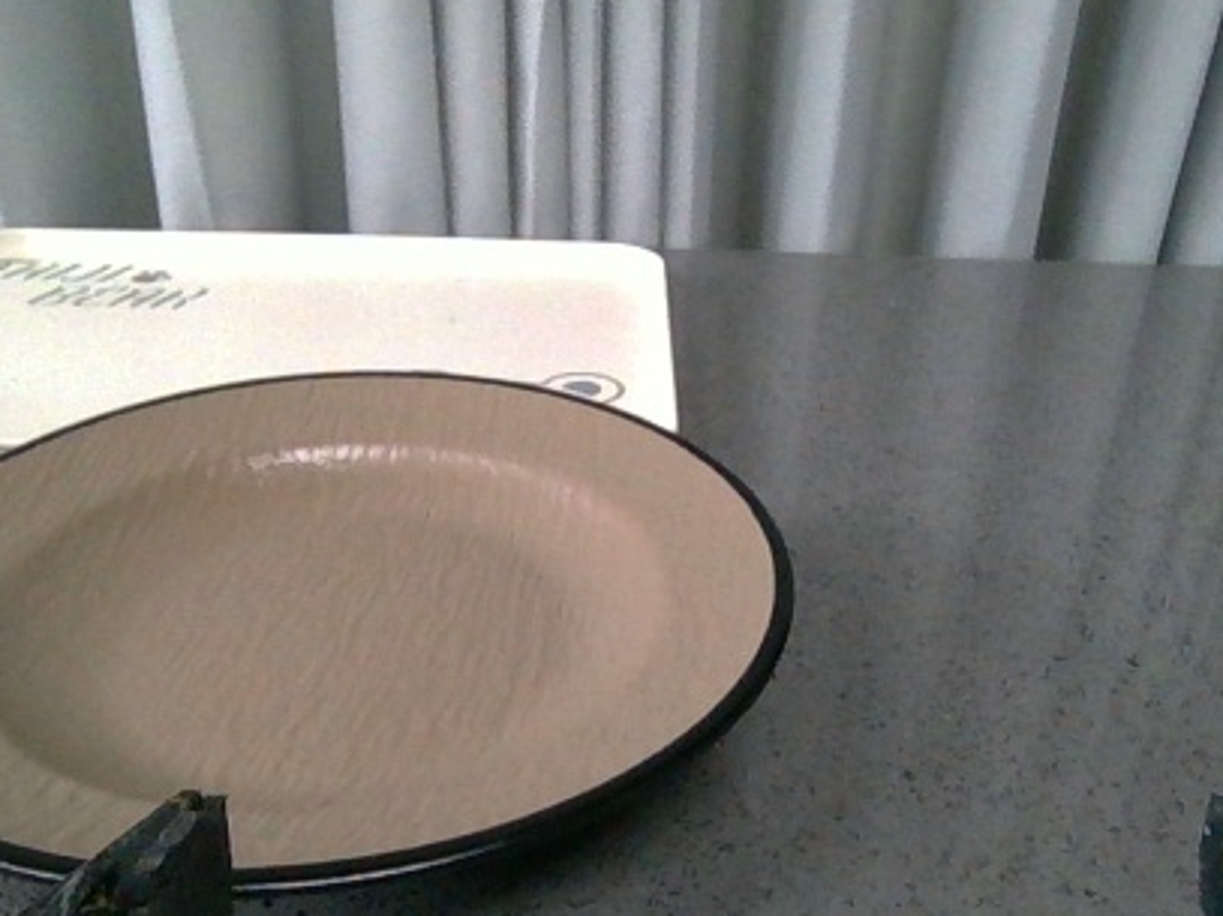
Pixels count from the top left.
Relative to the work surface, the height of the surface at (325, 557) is 2.5 cm.
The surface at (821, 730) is 0.0 cm above the work surface.
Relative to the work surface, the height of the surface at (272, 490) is 3.2 cm.
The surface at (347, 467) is 3.5 cm above the work surface.
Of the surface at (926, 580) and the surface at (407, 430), the surface at (407, 430) is higher.
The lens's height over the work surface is 19.5 cm.
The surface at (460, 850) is 4.8 cm above the work surface.
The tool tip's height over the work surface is 12.5 cm.
